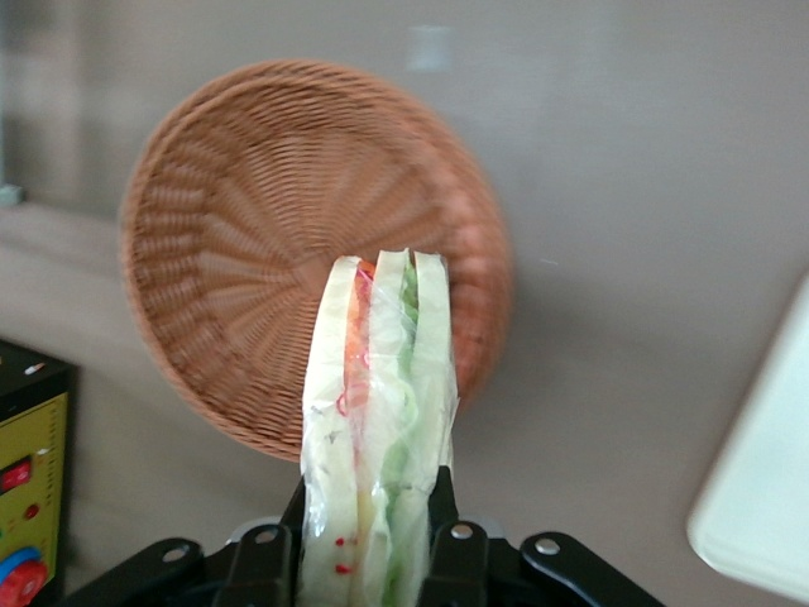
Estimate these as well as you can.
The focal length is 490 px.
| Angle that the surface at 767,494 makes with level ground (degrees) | 1 |
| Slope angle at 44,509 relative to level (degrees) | 89 |
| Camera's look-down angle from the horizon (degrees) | 73 |
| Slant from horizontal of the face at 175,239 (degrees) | 56 |
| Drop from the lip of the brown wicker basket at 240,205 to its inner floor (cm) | 4.6 |
